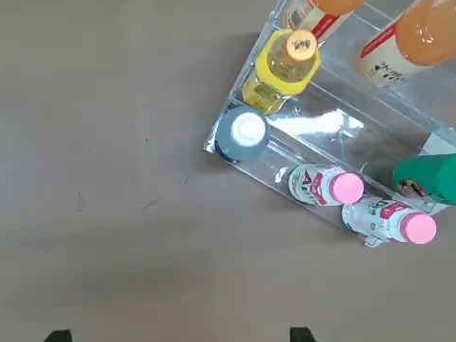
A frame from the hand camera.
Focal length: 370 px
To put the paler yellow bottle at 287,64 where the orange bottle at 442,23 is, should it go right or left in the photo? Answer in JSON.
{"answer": "right"}
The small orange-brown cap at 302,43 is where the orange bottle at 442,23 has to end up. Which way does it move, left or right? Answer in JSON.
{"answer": "left"}
